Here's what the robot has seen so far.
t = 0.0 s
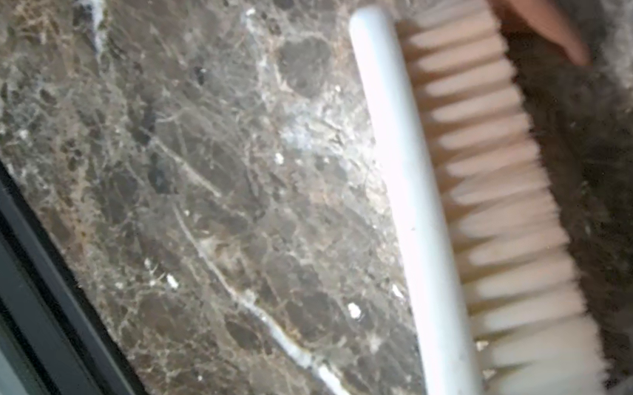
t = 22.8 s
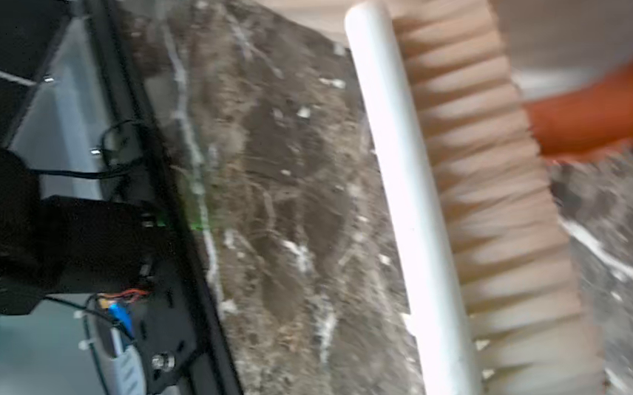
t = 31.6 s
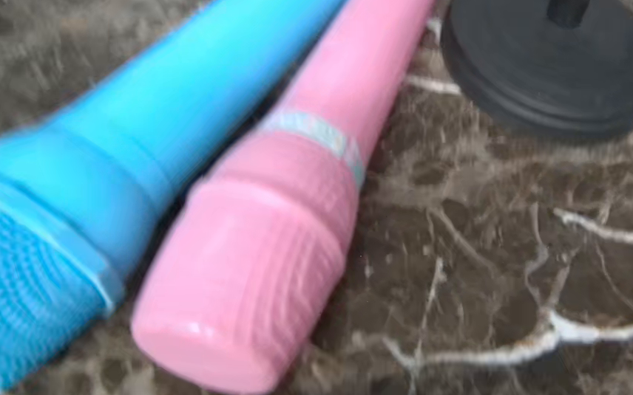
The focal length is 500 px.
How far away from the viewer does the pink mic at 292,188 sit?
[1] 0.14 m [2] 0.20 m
[1] 0.14 m
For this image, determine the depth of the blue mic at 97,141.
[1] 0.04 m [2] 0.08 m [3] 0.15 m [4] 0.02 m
[3] 0.15 m
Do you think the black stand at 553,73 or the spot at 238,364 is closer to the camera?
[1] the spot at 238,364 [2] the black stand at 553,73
[1] the spot at 238,364
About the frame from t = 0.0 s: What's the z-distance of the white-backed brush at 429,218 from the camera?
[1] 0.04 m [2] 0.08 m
[2] 0.08 m
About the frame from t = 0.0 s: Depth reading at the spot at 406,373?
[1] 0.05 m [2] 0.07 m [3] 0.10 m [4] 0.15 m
[4] 0.15 m
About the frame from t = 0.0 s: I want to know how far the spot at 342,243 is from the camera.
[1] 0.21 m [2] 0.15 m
[2] 0.15 m
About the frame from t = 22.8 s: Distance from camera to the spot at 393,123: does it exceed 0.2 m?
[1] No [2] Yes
[1] No
